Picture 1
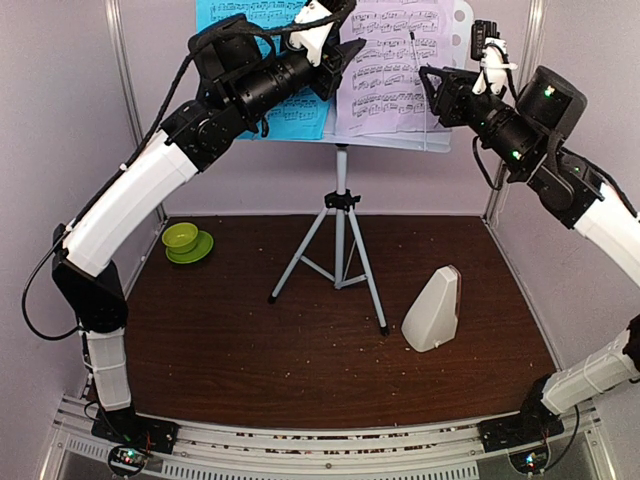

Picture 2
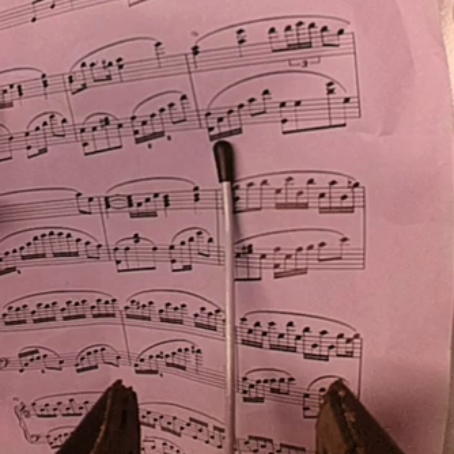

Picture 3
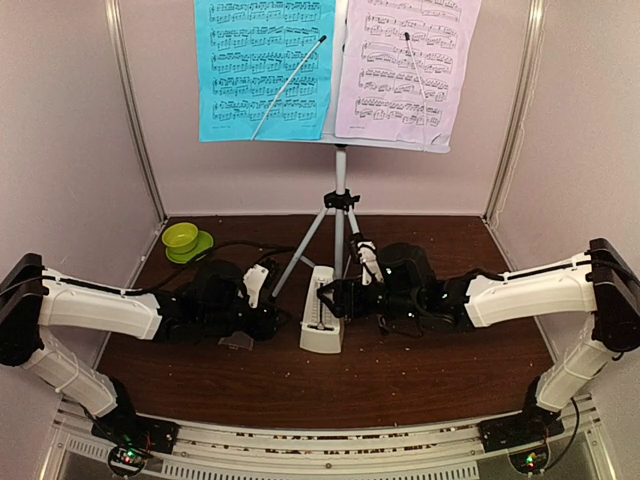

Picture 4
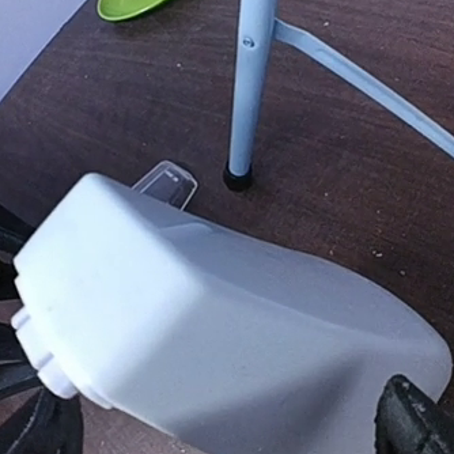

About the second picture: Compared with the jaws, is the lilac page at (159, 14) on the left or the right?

left

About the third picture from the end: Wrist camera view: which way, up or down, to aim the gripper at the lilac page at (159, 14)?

up

